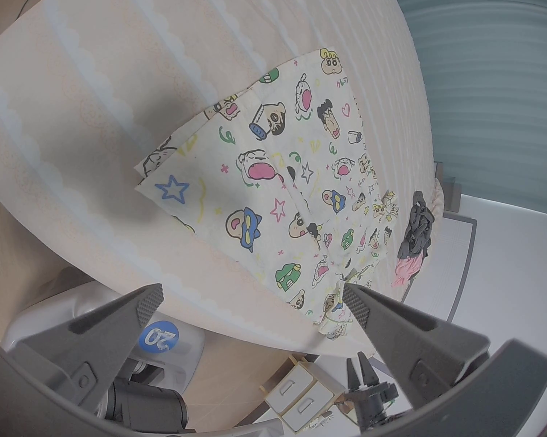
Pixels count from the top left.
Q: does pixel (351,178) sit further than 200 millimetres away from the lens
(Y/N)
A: Y.
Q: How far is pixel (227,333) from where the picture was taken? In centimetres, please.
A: ~25.1 centimetres.
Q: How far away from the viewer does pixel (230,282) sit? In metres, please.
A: ~0.215 metres.
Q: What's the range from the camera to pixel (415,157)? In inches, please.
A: ~27.1 inches.
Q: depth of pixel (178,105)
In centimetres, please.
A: ~13.4 centimetres.
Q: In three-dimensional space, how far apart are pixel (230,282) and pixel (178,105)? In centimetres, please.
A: ~19.6 centimetres.
